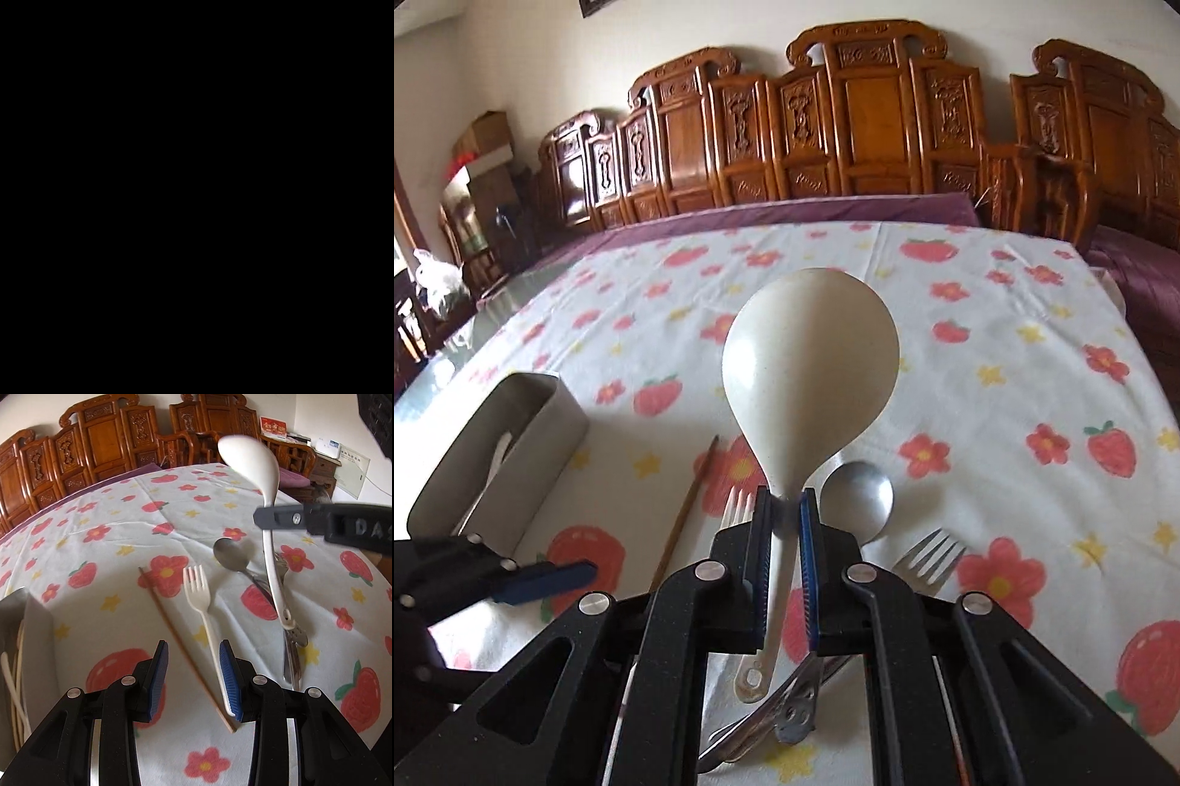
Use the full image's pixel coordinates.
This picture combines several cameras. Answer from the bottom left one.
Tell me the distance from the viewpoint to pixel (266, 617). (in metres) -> 0.180 metres
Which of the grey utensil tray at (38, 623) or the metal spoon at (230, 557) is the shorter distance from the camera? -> the grey utensil tray
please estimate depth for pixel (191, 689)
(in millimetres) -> 140 millimetres
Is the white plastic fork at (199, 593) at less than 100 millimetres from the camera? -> no
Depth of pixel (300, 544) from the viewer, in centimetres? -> 25.9 centimetres
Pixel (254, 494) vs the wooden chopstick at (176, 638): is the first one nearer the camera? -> no
